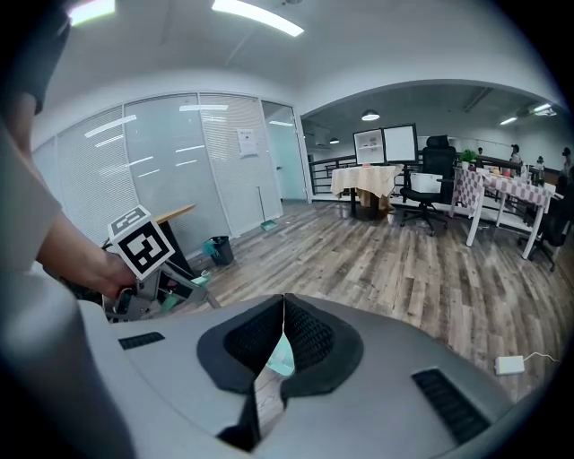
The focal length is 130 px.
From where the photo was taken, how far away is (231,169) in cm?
194.9

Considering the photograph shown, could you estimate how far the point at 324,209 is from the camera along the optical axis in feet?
8.538

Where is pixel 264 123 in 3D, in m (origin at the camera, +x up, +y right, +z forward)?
(1.929, -0.389, 2.117)

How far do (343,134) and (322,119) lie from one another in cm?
95.2

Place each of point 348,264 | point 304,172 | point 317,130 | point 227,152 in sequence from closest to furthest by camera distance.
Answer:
point 348,264 → point 227,152 → point 304,172 → point 317,130

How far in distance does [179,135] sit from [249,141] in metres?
1.099

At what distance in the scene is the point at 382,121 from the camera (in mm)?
3086

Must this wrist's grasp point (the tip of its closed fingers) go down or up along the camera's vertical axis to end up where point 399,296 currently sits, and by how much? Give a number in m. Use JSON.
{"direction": "down", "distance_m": 0.404}

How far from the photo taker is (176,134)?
130.1 centimetres

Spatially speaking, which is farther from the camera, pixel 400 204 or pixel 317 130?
pixel 317 130

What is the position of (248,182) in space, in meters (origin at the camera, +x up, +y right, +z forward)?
(0.765, -0.613, 2.177)

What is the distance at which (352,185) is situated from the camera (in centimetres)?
152.9

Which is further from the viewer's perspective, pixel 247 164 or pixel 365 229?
pixel 247 164

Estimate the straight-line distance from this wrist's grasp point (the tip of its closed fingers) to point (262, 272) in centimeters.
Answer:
121.0

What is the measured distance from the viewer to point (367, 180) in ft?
4.574

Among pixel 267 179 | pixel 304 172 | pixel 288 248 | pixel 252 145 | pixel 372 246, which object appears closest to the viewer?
pixel 372 246

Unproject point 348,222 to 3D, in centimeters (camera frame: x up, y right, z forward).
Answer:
(7.2, 91.7, 185.6)

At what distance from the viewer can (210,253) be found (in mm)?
1350

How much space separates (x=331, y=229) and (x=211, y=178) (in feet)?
6.093

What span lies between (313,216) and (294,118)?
2.307 m

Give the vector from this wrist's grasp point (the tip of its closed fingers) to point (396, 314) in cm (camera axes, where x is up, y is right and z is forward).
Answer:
(-46.4, 67.2, 47.9)

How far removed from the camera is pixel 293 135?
107.61 inches

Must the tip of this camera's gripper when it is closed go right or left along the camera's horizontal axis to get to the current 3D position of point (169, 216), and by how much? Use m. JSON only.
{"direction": "left", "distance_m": 0.768}

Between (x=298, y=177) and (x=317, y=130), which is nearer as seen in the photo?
(x=298, y=177)

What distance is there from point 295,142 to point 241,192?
180.0 centimetres

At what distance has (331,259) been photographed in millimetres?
1220

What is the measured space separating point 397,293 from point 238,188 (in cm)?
231.5
